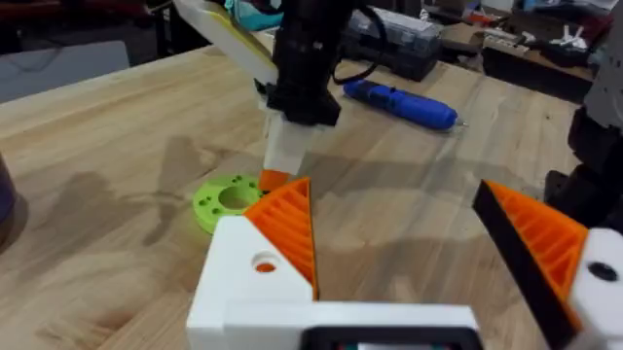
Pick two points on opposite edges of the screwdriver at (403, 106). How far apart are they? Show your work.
Real size ~ 4.5 cm
Endpoints: (400, 117), (409, 92)
Size in the image = sqrt((409 - 400)**2 + (117 - 92)**2) = 27 px
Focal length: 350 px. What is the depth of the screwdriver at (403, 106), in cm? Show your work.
Depth = focal length * real size / size in the image = 350 * 4.5 / 27 = 58.3 cm
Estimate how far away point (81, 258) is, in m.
0.320
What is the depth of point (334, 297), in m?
0.324
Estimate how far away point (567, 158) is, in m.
0.603
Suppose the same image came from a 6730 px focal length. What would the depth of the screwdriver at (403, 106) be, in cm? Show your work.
Depth = focal length * real size / size in the image = 6730 * 4.5 / 27 = 1121.7 cm
